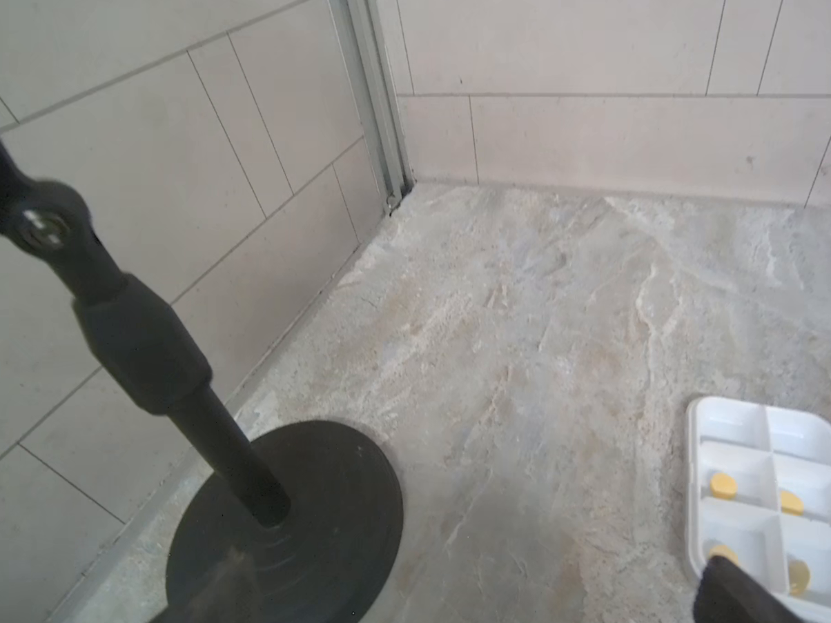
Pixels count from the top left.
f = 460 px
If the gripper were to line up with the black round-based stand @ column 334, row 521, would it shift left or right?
That's left.

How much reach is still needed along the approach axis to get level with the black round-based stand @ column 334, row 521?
90 mm forward.

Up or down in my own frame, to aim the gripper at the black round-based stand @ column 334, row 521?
It's down.

